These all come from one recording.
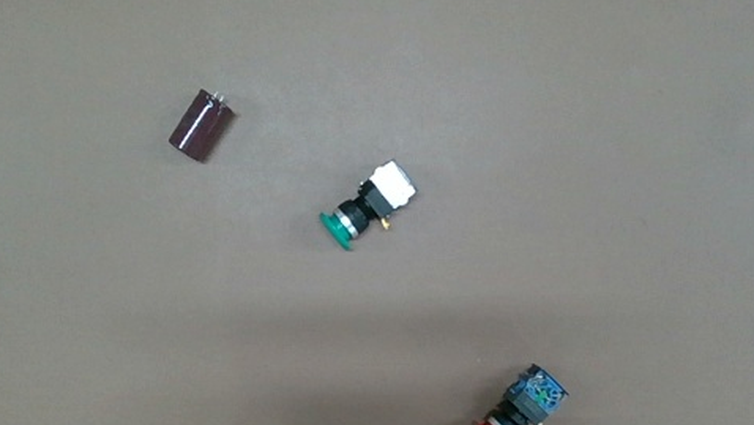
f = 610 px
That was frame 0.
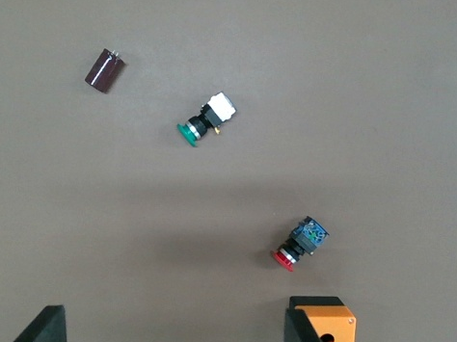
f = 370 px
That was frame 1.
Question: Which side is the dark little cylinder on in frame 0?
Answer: left

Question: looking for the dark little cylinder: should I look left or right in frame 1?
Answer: left

